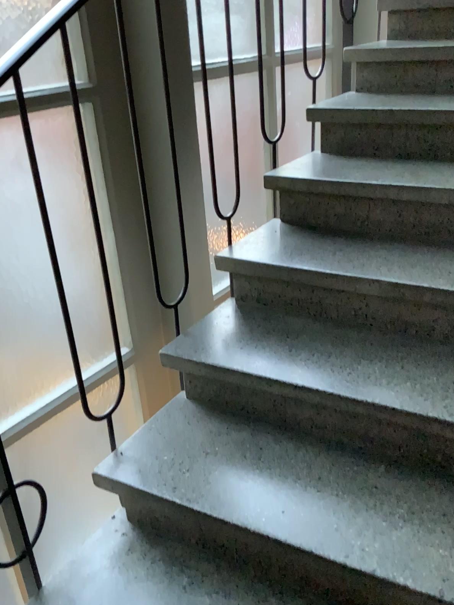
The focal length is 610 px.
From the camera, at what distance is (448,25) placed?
94.5 inches

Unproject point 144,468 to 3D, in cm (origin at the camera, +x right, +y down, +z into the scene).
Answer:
(-19, 39, 141)

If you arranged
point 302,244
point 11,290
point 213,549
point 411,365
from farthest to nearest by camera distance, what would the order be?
1. point 302,244
2. point 11,290
3. point 411,365
4. point 213,549

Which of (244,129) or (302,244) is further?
(244,129)

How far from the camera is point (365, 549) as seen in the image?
45.4 inches

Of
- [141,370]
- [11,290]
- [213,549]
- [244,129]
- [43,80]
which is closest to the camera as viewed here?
[43,80]

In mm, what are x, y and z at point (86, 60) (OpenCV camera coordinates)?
(-412, -711, 1822)

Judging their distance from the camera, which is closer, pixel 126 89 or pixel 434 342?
pixel 434 342

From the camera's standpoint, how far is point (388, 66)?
227cm

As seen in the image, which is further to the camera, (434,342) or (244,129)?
(244,129)

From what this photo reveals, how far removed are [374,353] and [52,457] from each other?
43.2 inches

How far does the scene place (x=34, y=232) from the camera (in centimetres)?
171

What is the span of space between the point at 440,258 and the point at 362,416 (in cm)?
55

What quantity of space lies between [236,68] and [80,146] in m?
1.02

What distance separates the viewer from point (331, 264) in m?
1.66

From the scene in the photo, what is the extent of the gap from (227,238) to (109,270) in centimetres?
40

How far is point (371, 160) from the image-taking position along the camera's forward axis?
6.70 feet

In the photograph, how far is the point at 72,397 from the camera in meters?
1.90

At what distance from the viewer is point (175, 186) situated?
1642 millimetres

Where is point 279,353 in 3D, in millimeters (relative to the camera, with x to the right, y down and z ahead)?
(135, 132, 1563)

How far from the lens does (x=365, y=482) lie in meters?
1.32

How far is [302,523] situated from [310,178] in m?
1.08

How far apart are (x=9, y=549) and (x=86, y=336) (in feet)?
2.32
